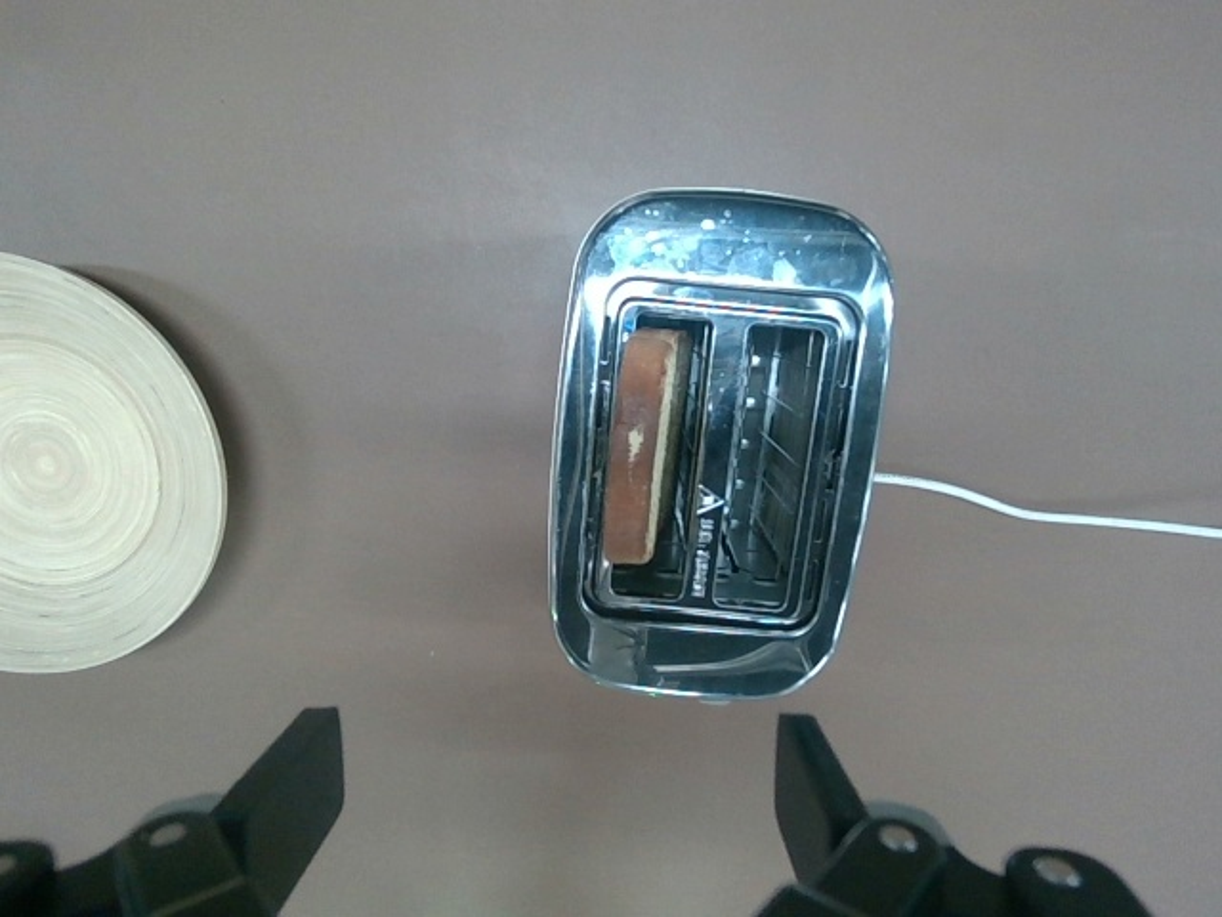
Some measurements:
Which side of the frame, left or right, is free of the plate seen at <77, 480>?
right

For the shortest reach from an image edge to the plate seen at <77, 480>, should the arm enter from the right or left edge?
left

